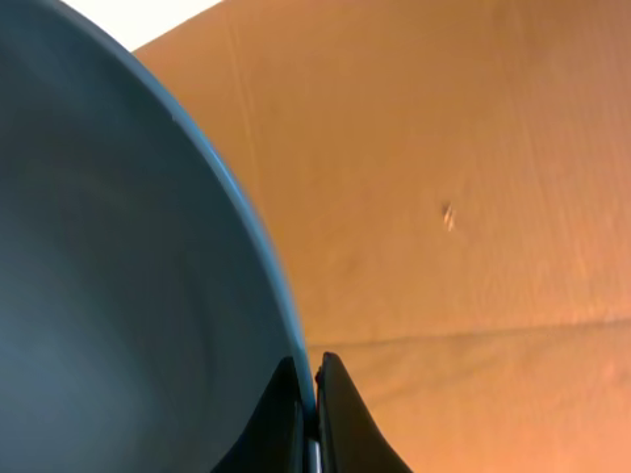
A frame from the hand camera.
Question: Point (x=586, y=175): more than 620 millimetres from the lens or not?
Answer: No

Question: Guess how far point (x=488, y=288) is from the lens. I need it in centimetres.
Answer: 38.4 centimetres

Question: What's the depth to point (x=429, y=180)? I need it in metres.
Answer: 0.394 metres

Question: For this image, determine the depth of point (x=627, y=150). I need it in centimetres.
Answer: 32.7 centimetres

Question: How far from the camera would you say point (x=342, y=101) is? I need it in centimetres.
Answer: 42.1 centimetres

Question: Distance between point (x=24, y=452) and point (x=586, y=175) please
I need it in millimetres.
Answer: 394 millimetres

